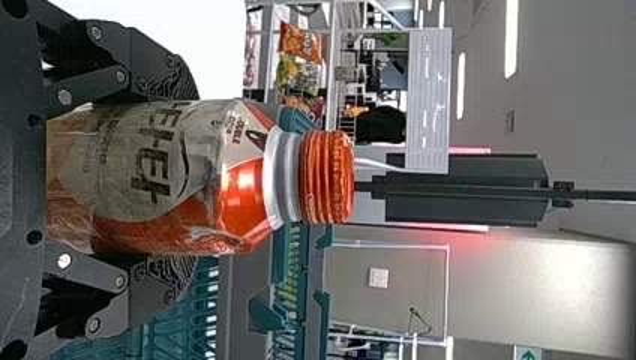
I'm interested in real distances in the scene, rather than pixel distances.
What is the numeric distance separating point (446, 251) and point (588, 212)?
46.12 inches

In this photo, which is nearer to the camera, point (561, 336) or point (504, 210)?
point (504, 210)

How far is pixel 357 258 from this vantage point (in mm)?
2250

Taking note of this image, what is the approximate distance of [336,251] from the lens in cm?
227.6

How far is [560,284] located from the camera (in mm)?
2004

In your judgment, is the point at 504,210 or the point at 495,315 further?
the point at 495,315

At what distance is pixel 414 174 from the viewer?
4.930ft

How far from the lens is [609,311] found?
6.363 feet

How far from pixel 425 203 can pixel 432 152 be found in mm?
239

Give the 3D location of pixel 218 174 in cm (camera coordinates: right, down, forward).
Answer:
(-3.4, -0.1, 10.9)

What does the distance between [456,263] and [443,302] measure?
27.6 centimetres

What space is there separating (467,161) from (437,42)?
0.573 metres

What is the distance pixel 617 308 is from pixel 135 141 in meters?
2.715

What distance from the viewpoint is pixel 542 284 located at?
79.76 inches

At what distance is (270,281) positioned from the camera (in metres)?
0.263

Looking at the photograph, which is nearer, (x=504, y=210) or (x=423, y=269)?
(x=504, y=210)

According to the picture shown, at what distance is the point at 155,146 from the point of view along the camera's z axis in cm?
11.7

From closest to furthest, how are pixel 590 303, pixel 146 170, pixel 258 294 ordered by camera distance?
pixel 146 170 < pixel 258 294 < pixel 590 303

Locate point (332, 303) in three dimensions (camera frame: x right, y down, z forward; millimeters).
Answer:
(99, 878, 2275)

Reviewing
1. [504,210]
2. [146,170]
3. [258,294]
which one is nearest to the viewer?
[146,170]

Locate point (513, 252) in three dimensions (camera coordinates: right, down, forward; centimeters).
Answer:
(125.5, 47.6, 207.0)

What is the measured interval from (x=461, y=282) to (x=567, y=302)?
0.624 meters

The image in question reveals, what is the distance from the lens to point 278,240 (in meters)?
0.269
